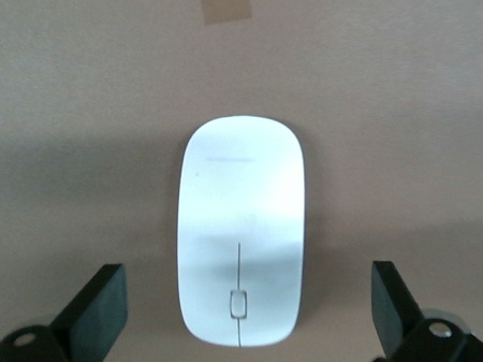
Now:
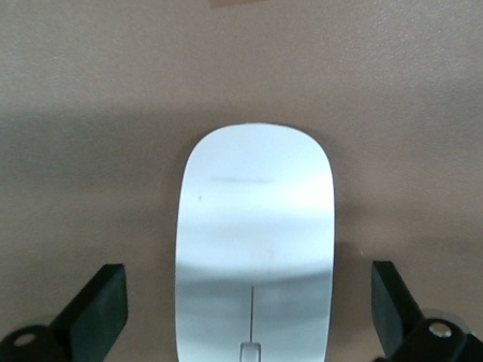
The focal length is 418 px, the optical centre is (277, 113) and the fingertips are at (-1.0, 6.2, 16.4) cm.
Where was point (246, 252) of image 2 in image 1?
[234, 216]
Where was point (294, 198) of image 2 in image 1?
[272, 174]
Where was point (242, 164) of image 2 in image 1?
[230, 148]
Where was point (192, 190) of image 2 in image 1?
[191, 169]
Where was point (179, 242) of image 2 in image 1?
[181, 209]
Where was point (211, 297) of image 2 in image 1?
[207, 254]
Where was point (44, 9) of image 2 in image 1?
[72, 27]
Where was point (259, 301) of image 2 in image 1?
[244, 258]
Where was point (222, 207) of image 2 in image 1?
[215, 182]
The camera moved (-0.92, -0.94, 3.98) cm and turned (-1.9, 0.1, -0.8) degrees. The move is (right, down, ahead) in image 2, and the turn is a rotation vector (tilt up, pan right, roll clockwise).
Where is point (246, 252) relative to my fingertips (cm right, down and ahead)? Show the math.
In image 1: (234, 216)
Lens distortion: small
Without the rotation = (234, 216) rotated by (1.9, -0.1, 0.8) degrees = (232, 201)
Shift in y = 201 − 252 = -51 px
Pixels from centre = 201 − 113 = 88 px
Depth = (focal length × move down − pixels from centre × move ahead) ÷ shift = (418 × (-0.94) − 88 × 3.98) ÷ (-51) = (-392.92 − 350.24) ÷ (-51) = -743.16 ÷ (-51) = 14.6 cm
Right of the camera = (x − centre x) × depth ÷ focal length = (246 − 277) × 14.6 ÷ 418 = -1.1 cm
Down from the camera = (y − centre y) × depth ÷ focal length = (252 − 113) × 14.6 ÷ 418 = 4.9 cm
From the fingertips = (right, down, depth) − fingertips = (-1.1, 4.9, 14.6) − (-1.0, 6.2, 16.4) = (-0.1, -1.3, -1.8) cm
Is that point where the fingertips would close? maybe
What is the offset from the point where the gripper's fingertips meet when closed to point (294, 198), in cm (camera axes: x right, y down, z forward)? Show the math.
In image 1: (272, 174)
Lens distortion: small
Without the rotation = (272, 174) rotated by (1.9, -0.1, 0.8) degrees = (271, 160)
Shift in y = 160 − 198 = -38 px
Pixels from centre = 160 − 113 = 47 px
Depth = (focal length × move down − pixels from centre × move ahead) ÷ shift = (418 × (-0.94) − 47 × 3.98) ÷ (-38) = (-392.92 − 187.06) ÷ (-38) = -579.98 ÷ (-38) = 15.3 cm
Right of the camera = (x − centre x) × depth ÷ focal length = (294 − 277) × 15.3 ÷ 418 = 0.6 cm
Down from the camera = (y − centre y) × depth ÷ focal length = (198 − 113) × 15.3 ÷ 418 = 3.1 cm
From the fingertips = (right, down, depth) − fingertips = (0.6, 3.1, 15.3) − (-1.0, 6.2, 16.4) = (1.6, -3.1, -1.1) cm
Is that point where the fingertips would close? no
